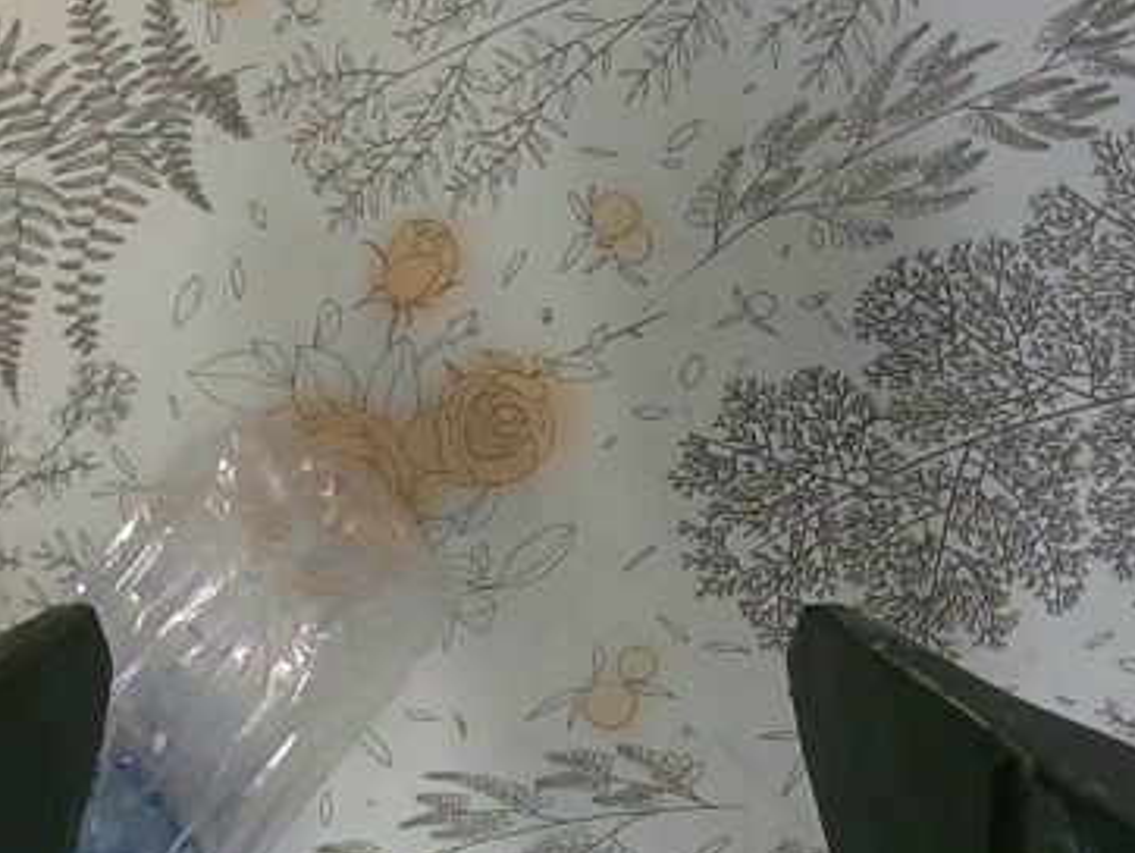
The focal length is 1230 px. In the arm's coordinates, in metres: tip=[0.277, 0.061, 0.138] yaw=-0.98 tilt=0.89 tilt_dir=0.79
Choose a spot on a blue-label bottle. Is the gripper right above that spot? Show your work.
Blue-label bottle: at (224, 660)
Where the gripper would land: (583, 566)
Gap right in the picture ≈ -0.085 m
Gap up in the picture ≈ -0.023 m
Picture right, in the arm's axes = (cos(yaw), sin(yaw)) = (cos(-0.98), sin(-0.98)) = (0.557, -0.830)
Picture up, in the arm's axes = (-sin(yaw), cos(yaw)) = (0.830, 0.557)
Move = gap right · picture right + gap up · picture up = -0.085 · (0.557, -0.830) + (-0.023) · (0.830, 0.557) = (-0.066, 0.058) m
Target = tip + move = (0.277, 0.061) + (-0.066, 0.058) = (0.211, 0.119) m
Distance to move = √((-0.066)² + 0.058²) = 0.088 m
Lined up (within 0.02 m)? 0.088 ≥ 0.02, so no
